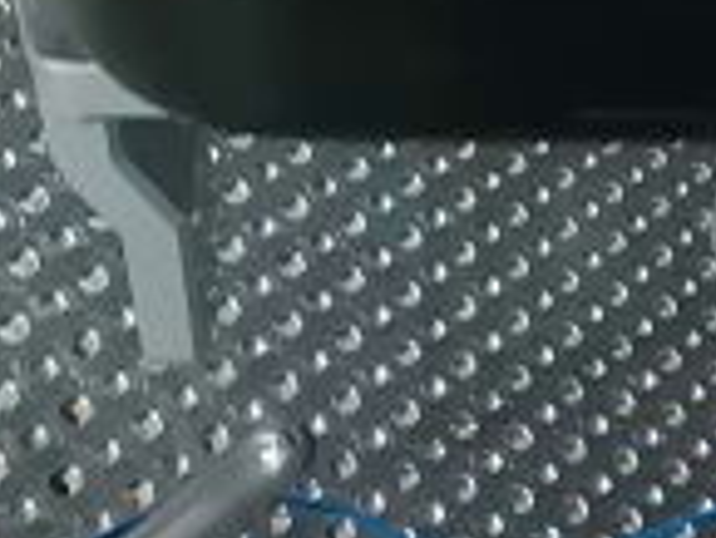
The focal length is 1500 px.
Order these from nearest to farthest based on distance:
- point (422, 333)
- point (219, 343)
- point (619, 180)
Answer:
point (219, 343) → point (422, 333) → point (619, 180)

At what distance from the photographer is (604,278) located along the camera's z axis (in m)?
0.51

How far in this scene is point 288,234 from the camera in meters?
0.46

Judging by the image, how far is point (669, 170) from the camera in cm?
54.4

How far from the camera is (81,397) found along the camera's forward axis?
1.345ft

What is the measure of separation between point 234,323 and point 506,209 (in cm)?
11.3

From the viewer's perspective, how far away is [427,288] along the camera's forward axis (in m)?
0.47

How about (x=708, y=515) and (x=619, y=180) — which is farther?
(x=619, y=180)

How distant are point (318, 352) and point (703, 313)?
0.15m

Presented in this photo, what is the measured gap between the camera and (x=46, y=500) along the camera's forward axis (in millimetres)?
394

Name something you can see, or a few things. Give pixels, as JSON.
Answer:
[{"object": "cable", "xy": [683, 520]}, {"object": "plain metal post", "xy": [175, 530]}]

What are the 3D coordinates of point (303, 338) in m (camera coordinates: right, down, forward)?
(-0.016, 0.021, 0.448)

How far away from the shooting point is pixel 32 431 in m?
0.40

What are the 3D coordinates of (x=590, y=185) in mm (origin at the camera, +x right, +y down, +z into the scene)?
(81, -29, 524)

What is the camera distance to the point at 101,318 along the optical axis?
1.381ft

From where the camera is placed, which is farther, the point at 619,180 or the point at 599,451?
the point at 619,180

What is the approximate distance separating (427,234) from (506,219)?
0.107 feet

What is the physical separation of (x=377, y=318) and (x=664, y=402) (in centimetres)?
10.6
